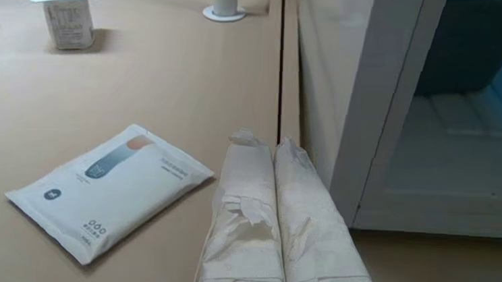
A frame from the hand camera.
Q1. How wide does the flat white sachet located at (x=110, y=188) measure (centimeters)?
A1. 12.1 cm.

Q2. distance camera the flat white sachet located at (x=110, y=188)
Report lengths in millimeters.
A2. 328 mm.

